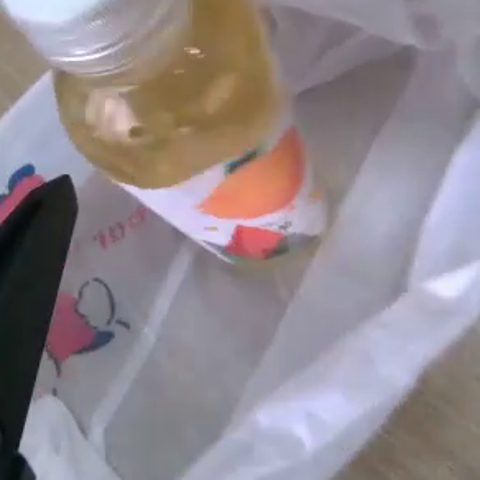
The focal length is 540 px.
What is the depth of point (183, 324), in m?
0.264
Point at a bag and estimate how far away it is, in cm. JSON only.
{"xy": [227, 373], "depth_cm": 25.0}
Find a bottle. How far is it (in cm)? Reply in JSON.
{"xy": [138, 15], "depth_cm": 10.0}
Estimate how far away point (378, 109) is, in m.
0.264
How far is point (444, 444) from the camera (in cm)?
21.9
